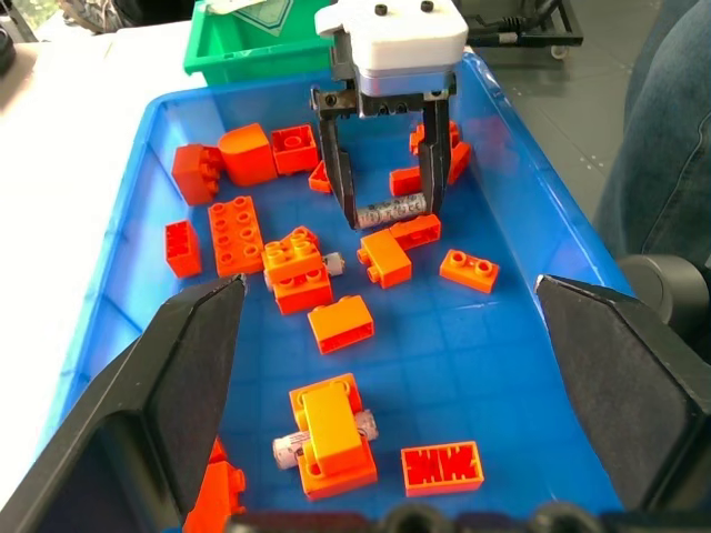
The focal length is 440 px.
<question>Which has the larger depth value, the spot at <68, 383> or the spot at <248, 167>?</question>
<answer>spot at <248, 167></answer>
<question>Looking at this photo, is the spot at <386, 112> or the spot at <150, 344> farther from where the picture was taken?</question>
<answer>spot at <386, 112></answer>
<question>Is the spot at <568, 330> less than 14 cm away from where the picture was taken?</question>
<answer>Yes</answer>
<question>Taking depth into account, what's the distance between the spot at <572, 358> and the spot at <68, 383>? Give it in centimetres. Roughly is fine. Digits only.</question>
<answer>18</answer>
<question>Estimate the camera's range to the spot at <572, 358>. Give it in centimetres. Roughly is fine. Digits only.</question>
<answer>9</answer>
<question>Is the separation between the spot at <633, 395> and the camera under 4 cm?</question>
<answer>No</answer>
